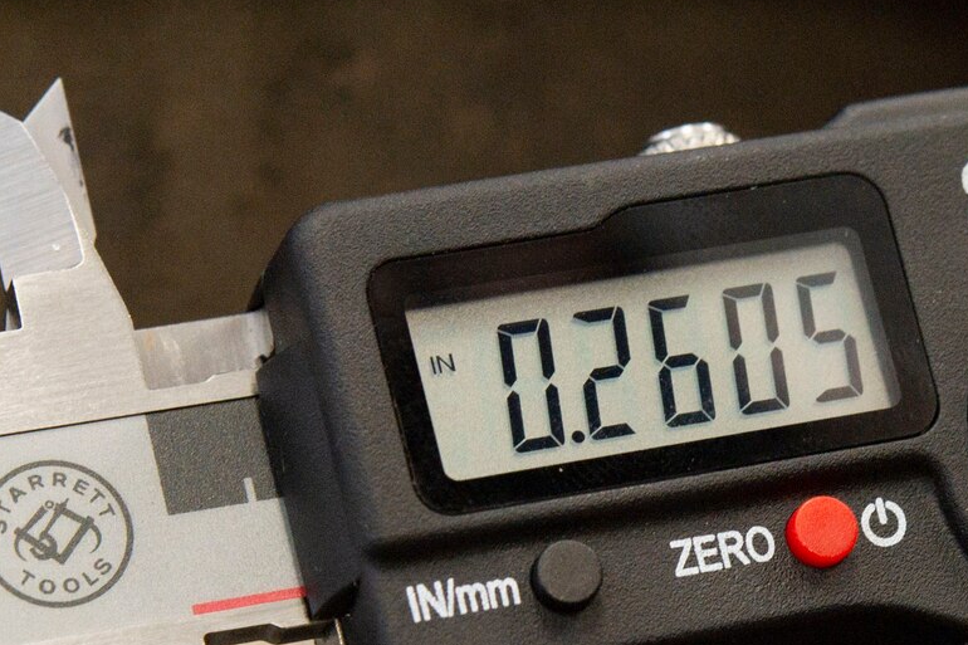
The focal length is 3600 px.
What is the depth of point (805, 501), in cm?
22.4
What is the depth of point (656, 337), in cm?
22.4
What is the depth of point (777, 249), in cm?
22.8
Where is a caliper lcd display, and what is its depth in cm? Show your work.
Pixel: (653, 343)
Endpoints: (391, 384), (914, 303)
Apparent size = √((914 - 391)² + (384 - 303)²) = 529 px
Physical size ≈ 3.3 cm
Depth = focal length · physical size / apparent size = 3600 · 3.3 / 529 = 22.5 cm
